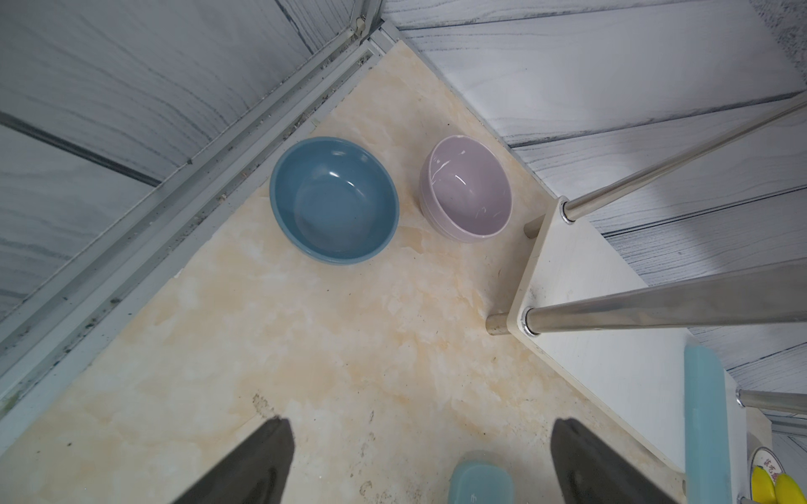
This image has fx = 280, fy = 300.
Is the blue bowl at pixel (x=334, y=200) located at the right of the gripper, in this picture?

no

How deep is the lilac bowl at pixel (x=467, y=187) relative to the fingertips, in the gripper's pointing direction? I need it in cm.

29.4 cm

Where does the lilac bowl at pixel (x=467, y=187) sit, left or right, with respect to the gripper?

right

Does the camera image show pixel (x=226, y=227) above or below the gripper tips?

above

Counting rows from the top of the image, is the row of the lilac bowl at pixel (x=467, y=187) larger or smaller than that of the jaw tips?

smaller

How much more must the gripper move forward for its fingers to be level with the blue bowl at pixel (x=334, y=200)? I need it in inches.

9.0 in

